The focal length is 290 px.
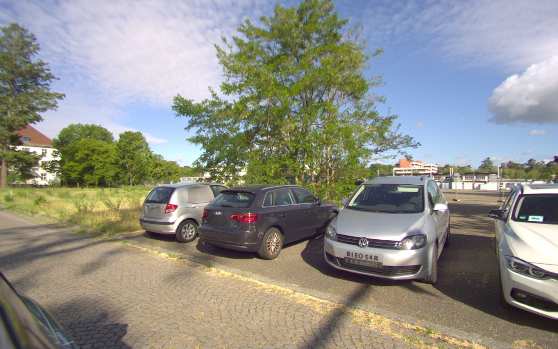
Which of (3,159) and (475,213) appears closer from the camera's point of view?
(475,213)

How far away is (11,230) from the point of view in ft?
29.8

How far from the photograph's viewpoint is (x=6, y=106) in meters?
51.4

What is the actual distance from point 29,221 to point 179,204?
28.7 feet

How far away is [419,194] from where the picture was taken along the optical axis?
5.90 metres

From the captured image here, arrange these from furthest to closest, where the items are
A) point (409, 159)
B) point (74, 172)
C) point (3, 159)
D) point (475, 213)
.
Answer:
point (74, 172), point (3, 159), point (409, 159), point (475, 213)

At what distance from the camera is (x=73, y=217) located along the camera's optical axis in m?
11.0

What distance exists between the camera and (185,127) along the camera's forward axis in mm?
11506

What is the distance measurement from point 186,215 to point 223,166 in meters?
6.14

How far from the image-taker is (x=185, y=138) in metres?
10.3

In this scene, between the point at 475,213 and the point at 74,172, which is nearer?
the point at 475,213

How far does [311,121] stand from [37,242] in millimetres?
9568

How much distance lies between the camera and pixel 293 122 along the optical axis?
12.1m

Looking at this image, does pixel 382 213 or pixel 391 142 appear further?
pixel 391 142

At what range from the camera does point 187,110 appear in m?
11.5

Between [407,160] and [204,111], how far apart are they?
10788 mm

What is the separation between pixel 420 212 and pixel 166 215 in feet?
18.3

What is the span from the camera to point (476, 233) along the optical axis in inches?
304

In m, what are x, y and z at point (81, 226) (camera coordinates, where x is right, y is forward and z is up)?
(-6.53, 9.78, -1.75)

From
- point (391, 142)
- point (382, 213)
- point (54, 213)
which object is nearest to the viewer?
point (382, 213)

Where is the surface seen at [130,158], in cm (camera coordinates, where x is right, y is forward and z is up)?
(-2818, 5671, 275)

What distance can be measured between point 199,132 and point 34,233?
6.45 metres

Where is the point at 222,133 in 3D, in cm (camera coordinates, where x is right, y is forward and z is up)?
(-200, 1105, 148)
